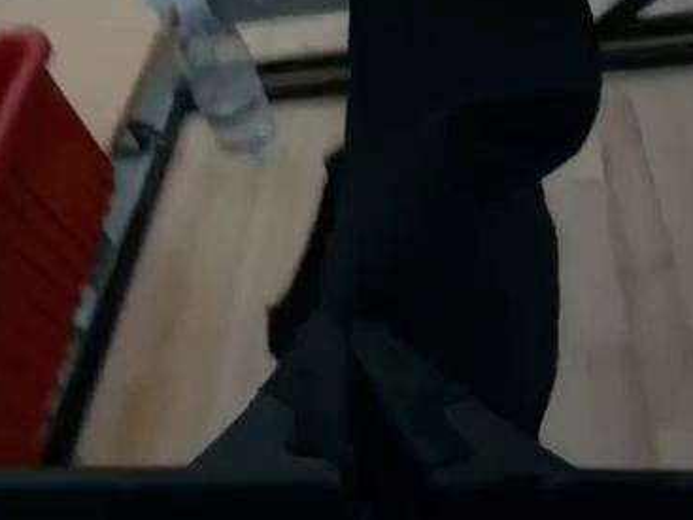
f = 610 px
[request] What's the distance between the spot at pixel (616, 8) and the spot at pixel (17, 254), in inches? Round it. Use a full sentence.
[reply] The Euclidean distance from the spot at pixel (616, 8) to the spot at pixel (17, 254) measures 27 inches.
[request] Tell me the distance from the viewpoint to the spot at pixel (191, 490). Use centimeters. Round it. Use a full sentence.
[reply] Relative to the camera, the spot at pixel (191, 490) sits at a depth of 3 centimeters.
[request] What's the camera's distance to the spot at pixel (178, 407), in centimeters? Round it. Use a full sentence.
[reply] In this image, the depth of the spot at pixel (178, 407) is roughly 61 centimeters.
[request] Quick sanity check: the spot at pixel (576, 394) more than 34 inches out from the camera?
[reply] no
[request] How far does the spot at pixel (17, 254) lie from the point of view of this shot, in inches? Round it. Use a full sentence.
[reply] In camera coordinates, the spot at pixel (17, 254) has a depth of 21 inches.
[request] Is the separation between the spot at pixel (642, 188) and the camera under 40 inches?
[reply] yes
